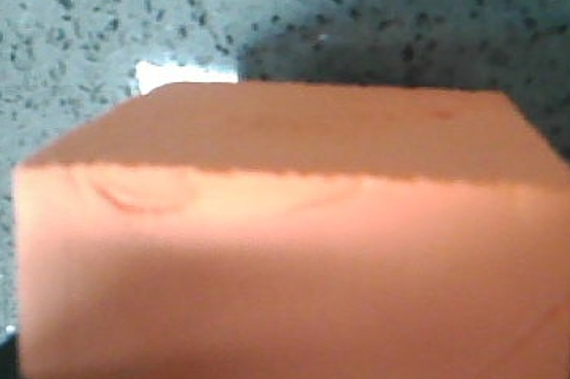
The sideways and vertical offset from the gripper's axis to the orange cube located at (299, 296) is 3 mm to the left and 28 mm up.
The range from the camera to the orange cube located at (299, 296) is 75 mm.
